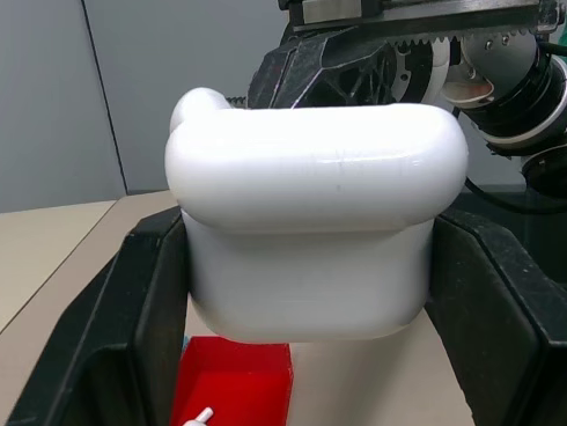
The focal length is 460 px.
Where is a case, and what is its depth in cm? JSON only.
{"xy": [315, 220], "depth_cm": 7.5}
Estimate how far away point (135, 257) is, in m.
0.074
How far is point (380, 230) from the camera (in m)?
0.083
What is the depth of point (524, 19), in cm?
11.7
